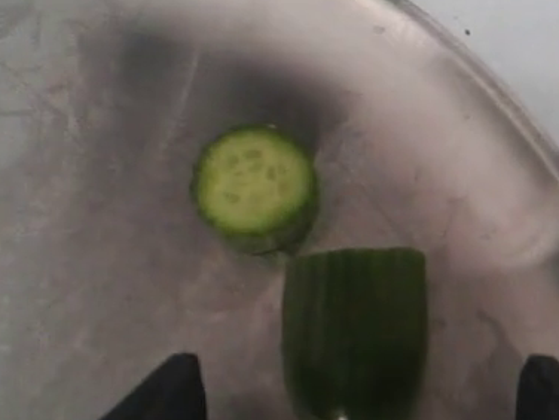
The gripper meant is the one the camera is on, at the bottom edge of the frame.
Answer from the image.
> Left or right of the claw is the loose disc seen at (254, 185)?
Left
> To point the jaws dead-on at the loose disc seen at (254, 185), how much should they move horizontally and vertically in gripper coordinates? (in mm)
Left by 20mm, then up by 29mm
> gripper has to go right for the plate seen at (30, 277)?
No
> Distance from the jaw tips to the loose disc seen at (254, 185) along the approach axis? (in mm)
27mm
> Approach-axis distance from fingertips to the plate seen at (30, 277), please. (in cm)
3.0cm
